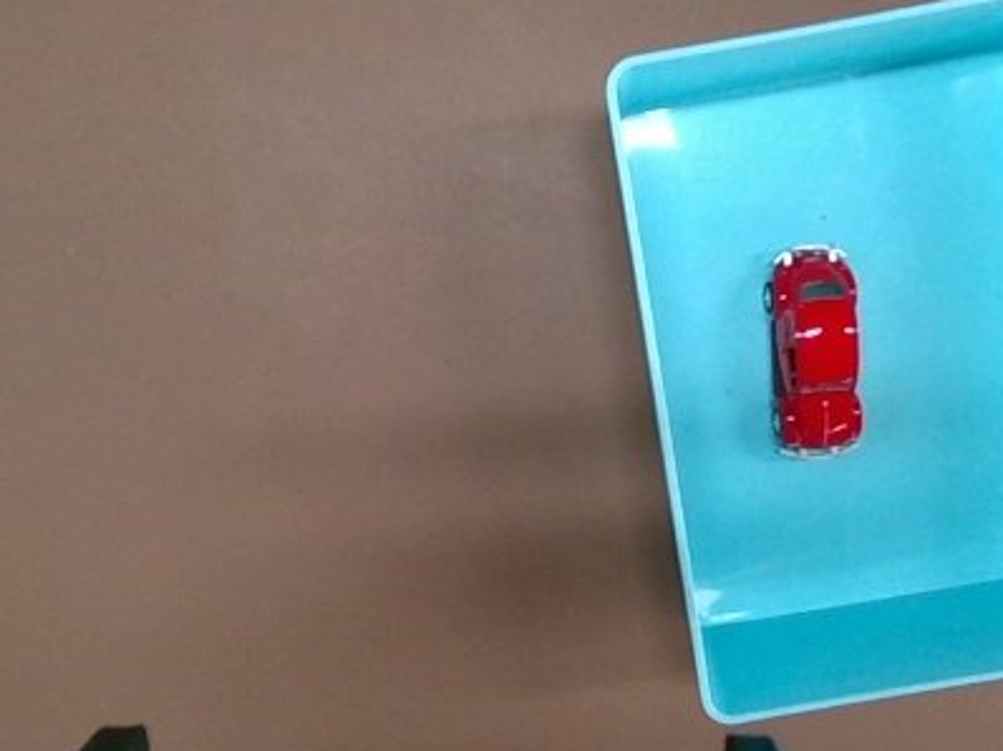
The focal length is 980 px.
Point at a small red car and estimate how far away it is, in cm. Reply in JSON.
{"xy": [810, 293], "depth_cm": 50.4}
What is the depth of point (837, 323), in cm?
50.2
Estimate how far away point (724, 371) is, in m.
0.550
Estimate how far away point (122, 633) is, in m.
0.582
